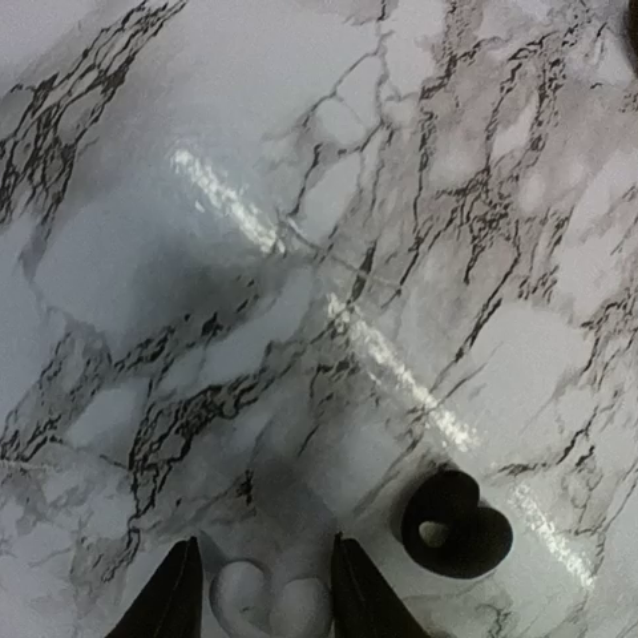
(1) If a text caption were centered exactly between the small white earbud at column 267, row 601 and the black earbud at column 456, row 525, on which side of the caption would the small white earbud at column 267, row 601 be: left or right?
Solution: left
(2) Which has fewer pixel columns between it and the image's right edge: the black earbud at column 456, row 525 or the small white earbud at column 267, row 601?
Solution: the black earbud
